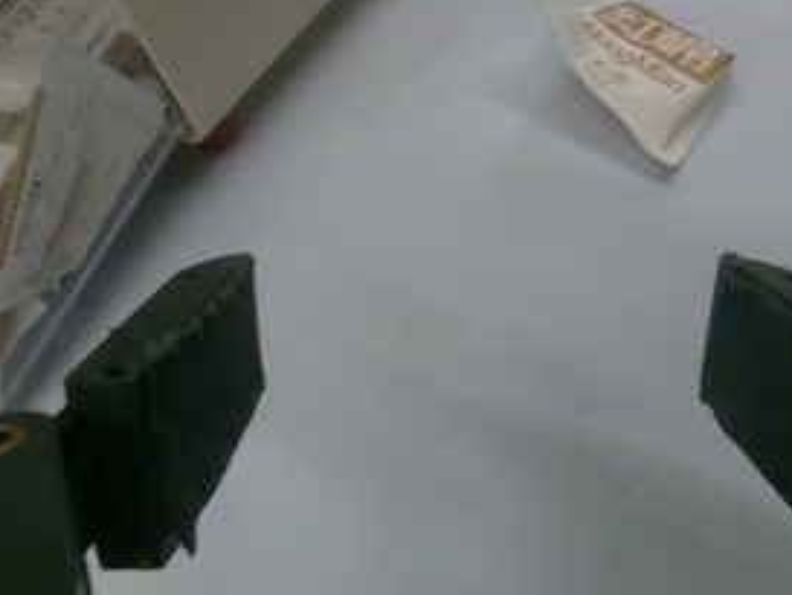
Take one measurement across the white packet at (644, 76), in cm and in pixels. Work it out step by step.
Physical span ≈ 5.2 cm
Edges: (550, 20), (709, 116)
Span in pixels = √((709 - 550)² + (116 - 20)²) = 186 px
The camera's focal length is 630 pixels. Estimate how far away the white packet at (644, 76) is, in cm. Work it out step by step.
Depth = focal length × physical span / span in pixels = 630 × 5.2 / 186 = 17.6 cm
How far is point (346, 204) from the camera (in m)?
0.185
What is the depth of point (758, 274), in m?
0.087
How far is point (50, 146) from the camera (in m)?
0.149
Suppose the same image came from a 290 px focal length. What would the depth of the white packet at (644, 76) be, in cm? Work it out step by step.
Depth = focal length × physical span / span in pixels = 290 × 5.2 / 186 = 8.1 cm
